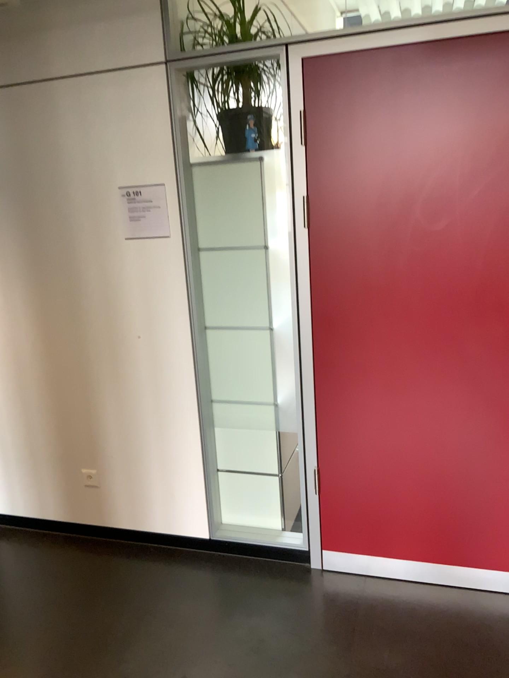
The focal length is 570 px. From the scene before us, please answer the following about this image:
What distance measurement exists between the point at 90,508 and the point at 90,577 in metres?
0.38

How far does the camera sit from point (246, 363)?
2516mm

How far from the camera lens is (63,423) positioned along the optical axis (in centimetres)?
275

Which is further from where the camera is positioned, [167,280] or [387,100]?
[167,280]

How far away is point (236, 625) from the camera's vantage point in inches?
86.5

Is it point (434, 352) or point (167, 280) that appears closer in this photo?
point (434, 352)

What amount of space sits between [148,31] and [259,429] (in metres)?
1.70

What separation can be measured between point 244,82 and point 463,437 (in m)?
1.72

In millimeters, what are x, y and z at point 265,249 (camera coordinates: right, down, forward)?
(49, -343, 2350)

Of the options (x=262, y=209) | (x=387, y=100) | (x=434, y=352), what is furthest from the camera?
(x=262, y=209)

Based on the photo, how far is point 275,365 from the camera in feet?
8.00

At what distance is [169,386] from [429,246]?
124cm

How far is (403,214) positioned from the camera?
2062 millimetres

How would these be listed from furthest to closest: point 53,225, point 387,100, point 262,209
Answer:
1. point 53,225
2. point 262,209
3. point 387,100

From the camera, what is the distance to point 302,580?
2422 mm

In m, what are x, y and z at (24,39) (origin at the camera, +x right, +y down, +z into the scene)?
(-0.94, -1.19, 2.32)

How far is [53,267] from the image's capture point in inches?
101

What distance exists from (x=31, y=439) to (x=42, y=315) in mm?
648

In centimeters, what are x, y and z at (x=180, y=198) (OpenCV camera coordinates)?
(-30, -54, 231)

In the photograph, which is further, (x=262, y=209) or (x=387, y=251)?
(x=262, y=209)

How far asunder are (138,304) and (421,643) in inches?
67.9

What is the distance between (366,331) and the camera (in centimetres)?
221

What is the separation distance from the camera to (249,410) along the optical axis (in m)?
2.56
